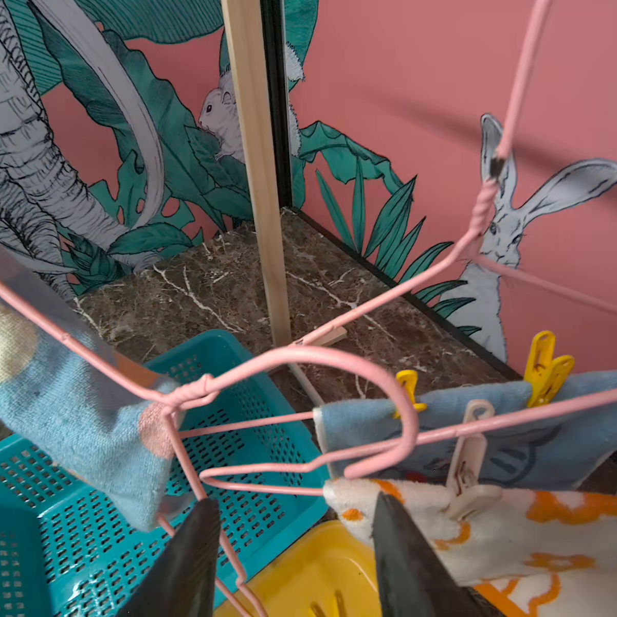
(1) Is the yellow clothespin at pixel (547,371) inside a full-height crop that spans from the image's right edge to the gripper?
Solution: yes
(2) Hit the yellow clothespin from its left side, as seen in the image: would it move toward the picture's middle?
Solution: no
